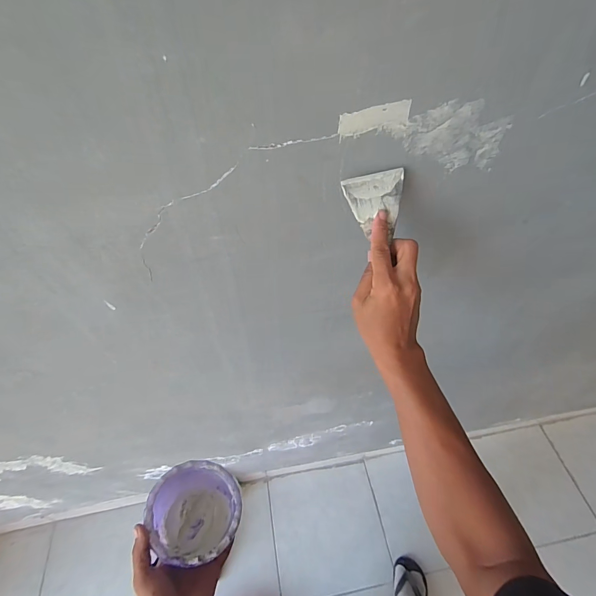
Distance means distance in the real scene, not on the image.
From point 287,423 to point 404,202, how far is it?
30.08 inches

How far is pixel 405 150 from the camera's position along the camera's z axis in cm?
38.7

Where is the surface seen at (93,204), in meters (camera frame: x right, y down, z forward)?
(-0.219, -0.101, 0.373)

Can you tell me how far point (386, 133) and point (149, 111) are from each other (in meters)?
0.232

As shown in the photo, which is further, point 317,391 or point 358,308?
point 317,391

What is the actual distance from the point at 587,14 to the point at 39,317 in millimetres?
707

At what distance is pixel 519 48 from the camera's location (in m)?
0.326

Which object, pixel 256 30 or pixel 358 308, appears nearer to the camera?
pixel 256 30

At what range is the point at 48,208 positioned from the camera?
367 mm

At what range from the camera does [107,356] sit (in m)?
0.589

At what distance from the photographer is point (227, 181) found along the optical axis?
376 millimetres

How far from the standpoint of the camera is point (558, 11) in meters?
0.307

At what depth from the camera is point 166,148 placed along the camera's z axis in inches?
13.45

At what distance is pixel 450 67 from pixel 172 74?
0.249 metres

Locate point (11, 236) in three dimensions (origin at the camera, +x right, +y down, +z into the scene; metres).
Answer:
(-0.310, -0.067, 0.377)

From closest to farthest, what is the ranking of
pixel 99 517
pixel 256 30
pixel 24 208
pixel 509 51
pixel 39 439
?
pixel 256 30 → pixel 509 51 → pixel 24 208 → pixel 39 439 → pixel 99 517

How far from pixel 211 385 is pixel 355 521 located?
3.275 feet

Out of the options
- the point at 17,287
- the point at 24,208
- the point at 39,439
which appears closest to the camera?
the point at 24,208

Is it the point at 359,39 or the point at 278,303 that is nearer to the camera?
the point at 359,39

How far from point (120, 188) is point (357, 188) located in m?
0.255

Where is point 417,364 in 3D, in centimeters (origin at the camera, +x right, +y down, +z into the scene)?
(13.8, 7.6, 40.2)

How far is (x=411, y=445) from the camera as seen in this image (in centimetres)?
39.8

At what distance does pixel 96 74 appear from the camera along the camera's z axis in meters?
0.285
